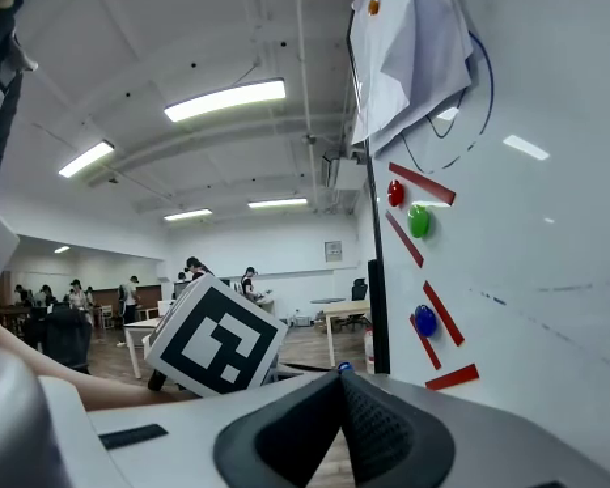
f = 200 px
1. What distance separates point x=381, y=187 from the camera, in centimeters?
26.1 cm.
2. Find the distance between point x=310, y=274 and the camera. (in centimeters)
460.5 cm.
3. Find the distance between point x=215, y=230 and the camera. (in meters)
4.929 m.
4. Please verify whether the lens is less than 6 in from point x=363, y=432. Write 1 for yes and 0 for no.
1
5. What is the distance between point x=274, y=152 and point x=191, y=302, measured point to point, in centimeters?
360.7 cm.
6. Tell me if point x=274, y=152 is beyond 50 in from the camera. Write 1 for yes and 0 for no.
1
